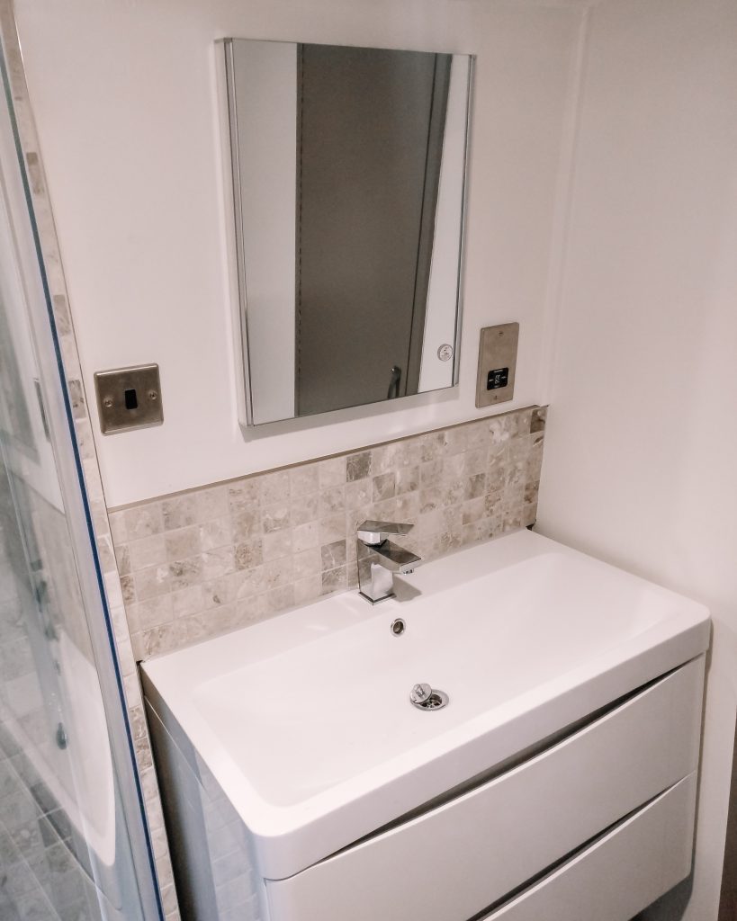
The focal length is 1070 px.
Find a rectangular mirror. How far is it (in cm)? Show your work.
Pixel: (344, 221)
Edge pixels: (344, 406), (346, 47)
Size in the image = √((346 − 344)² + (406 − 47)²) = 359 px
Physical size ≈ 51.9 cm
Depth = focal length × physical size ÷ size in the image = 1070 × 51.9 ÷ 359 = 154.7 cm
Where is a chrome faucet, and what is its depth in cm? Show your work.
Pixel: (381, 558)
Edge pixels: (375, 603), (385, 522)
Size in the image = √((385 − 375)² + (603 − 522)²) = 82 px
Physical size ≈ 13.0 cm
Depth = focal length × physical size ÷ size in the image = 1070 × 13.0 ÷ 82 = 169.6 cm
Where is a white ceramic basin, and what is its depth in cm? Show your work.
Pixel: (356, 683)
Edge pixels: (204, 761), (688, 600)
Size in the image = √((688 − 204)² + (761 − 600)²) = 510 px
Physical size ≈ 75.5 cm
Depth = focal length × physical size ÷ size in the image = 1070 × 75.5 ÷ 510 = 158.4 cm
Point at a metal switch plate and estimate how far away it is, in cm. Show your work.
Pixel: (497, 363)
Edge pixels: (490, 406), (503, 323)
Size in the image = √((503 − 490)² + (406 − 323)²) = 84 px
Physical size ≈ 14.1 cm
Depth = focal length × physical size ÷ size in the image = 1070 × 14.1 ÷ 84 = 179.6 cm
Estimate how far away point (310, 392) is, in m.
1.587
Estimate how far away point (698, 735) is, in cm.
172.8
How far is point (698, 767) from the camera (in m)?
1.760
